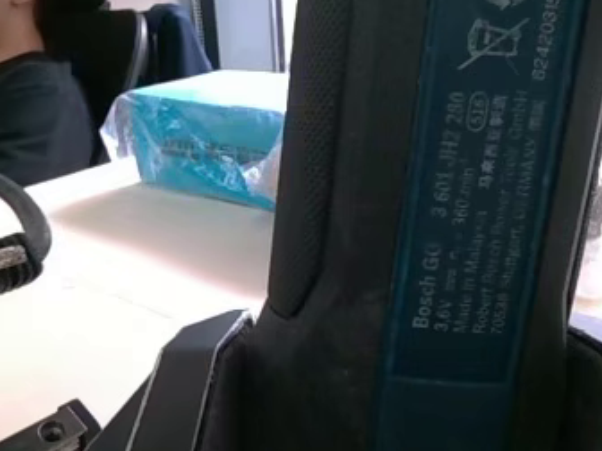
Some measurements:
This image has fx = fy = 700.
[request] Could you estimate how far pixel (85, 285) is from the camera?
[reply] 47.6 centimeters
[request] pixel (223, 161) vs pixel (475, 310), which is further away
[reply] pixel (223, 161)
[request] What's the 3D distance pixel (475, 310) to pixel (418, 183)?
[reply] 1.4 centimeters
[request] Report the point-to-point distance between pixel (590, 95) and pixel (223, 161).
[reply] 55.5 centimeters
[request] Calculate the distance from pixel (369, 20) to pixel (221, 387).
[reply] 3.9 centimeters
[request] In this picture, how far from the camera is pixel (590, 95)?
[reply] 6.7 centimeters
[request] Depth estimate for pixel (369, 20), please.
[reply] 6.8 centimeters
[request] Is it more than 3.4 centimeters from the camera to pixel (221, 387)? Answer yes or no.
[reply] yes
